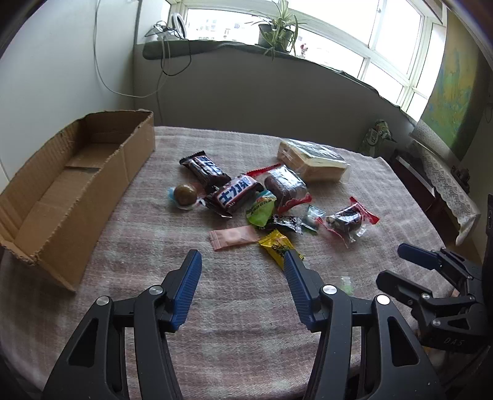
Horizontally in the photo, is the path from the round brown candy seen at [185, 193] to the yellow candy packet seen at [276, 243] to the right or to the left?
[A] left
[B] right
Answer:
B
Quick check: is the round brown candy too wide for fingers that open to 1.3 cm?
[A] No
[B] Yes
Answer:
B
Is the round brown candy sitting left or right of the cardboard box seen at [89, 152] in the photo?
[A] right
[B] left
Answer:
A
Which direction on screen, down or up, brings the yellow candy packet seen at [276, 243] to the cardboard box seen at [89, 152]?
[A] down
[B] up
Answer:
B
